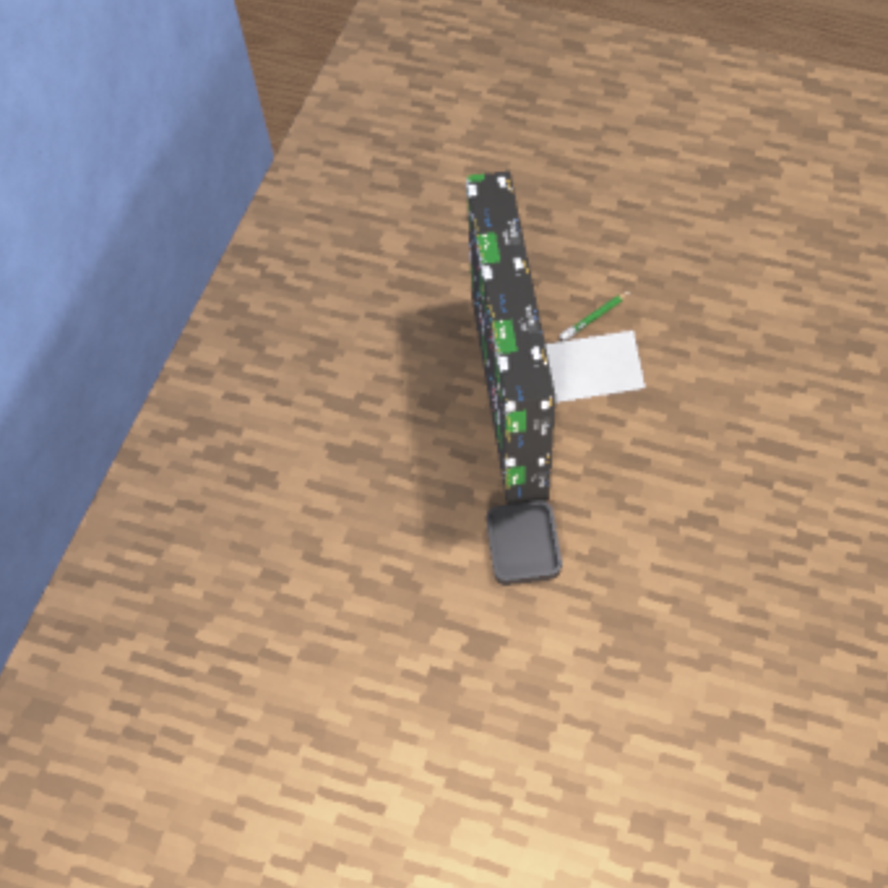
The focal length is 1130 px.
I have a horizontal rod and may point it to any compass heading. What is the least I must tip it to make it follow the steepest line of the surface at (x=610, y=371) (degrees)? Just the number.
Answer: 19
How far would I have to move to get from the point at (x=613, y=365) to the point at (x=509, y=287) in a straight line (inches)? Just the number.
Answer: 7.4
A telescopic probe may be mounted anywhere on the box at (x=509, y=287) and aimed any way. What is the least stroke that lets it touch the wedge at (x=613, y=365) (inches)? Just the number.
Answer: 0.5
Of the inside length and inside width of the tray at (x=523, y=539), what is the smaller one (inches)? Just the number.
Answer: 2.0
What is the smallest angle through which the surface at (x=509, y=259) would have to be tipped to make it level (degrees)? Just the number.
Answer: 0
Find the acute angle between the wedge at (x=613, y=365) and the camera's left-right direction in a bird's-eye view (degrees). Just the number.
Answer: 9
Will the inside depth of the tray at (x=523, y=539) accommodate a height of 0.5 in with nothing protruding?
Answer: No
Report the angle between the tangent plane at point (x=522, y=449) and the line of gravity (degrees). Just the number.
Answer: 0
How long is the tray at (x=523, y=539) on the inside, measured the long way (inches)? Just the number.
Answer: 2.4
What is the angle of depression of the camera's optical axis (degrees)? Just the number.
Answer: 60
